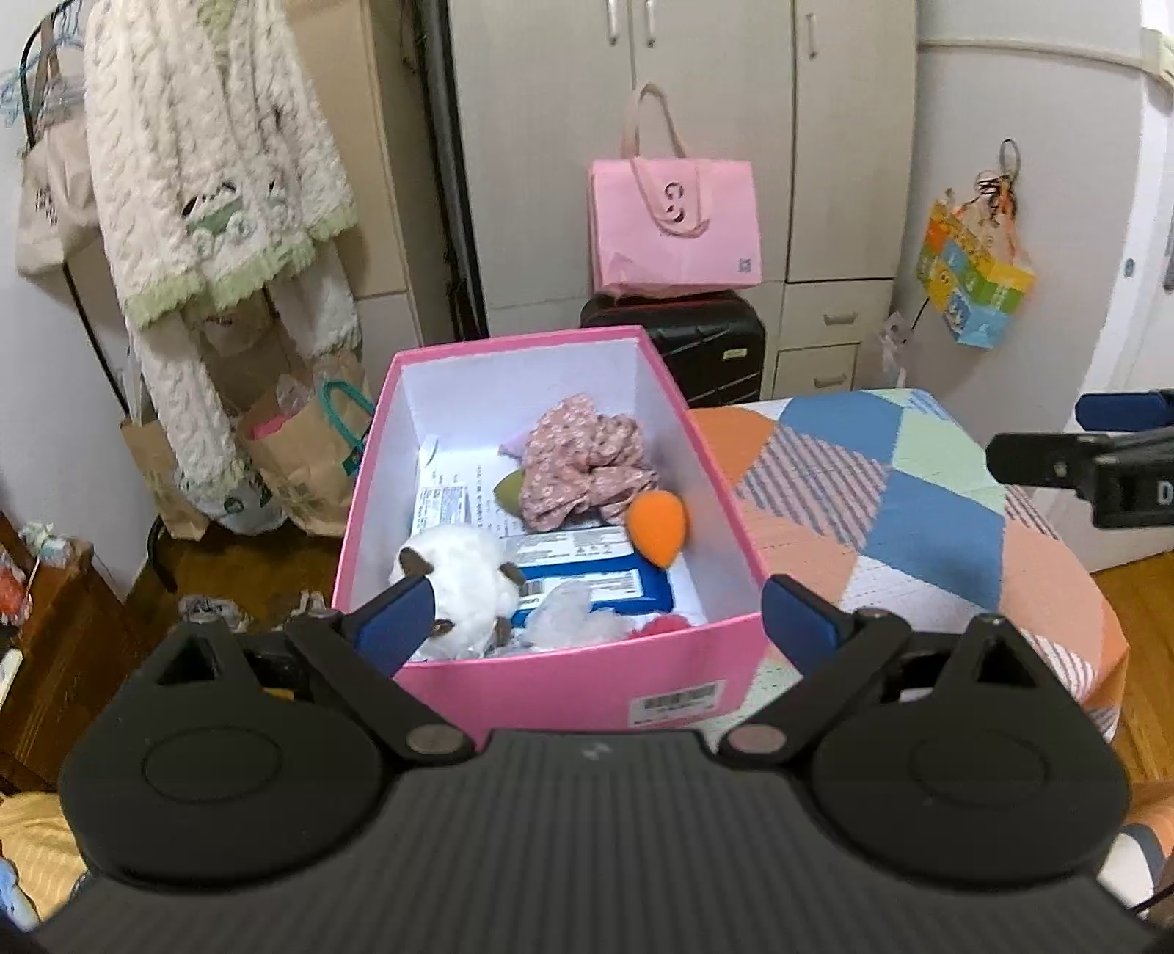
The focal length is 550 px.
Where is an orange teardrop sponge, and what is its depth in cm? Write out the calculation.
Position in the image: (656, 517)
Edge pixels: (627, 505), (685, 544)
Span in pixels = √((685 - 627)² + (544 - 505)²) = 70 px
Physical span ≈ 4.5 cm
Distance from the camera = focal length × physical span / span in pixels = 550 × 4.5 / 70 = 35.4 cm
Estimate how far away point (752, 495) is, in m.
0.427
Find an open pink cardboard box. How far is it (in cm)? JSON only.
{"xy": [587, 678], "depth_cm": 22.0}
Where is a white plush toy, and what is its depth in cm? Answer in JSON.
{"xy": [461, 579], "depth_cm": 28.0}
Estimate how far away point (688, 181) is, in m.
0.924
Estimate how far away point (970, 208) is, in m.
0.798
